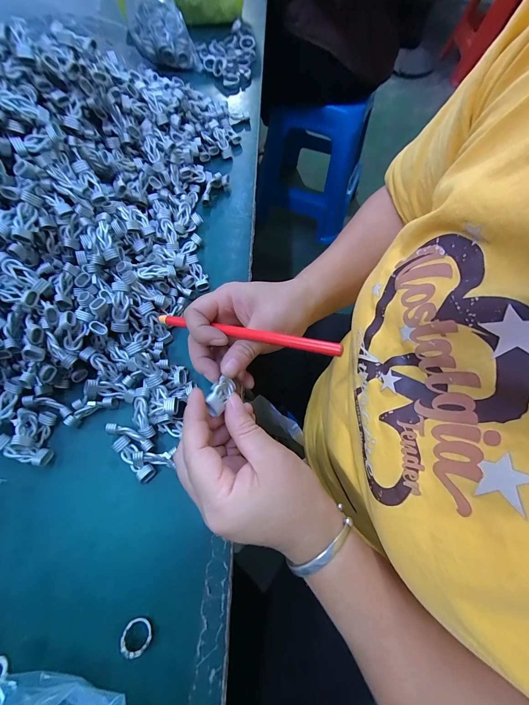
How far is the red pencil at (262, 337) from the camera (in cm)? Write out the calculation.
Opposite edges: (158, 316), (343, 351)
Actual size across the view ≈ 14.8 cm
Size in pixels = sqrt((343 - 158)^2 + (351 - 316)^2) = 188 px
Focal length ≈ 300 px
Distance from the camera = focal length * actual size / size in pixels = 300 * 14.8 / 188 = 23.6 cm
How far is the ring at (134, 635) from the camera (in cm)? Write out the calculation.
Opposite edges: (136, 617), (136, 658)
Actual size across the view ≈ 3.0 cm
Size in pixels = 658 - 617 = 41 px
Distance from the camera = focal length * actual size / size in pixels = 300 * 3.0 / 41 = 22.0 cm
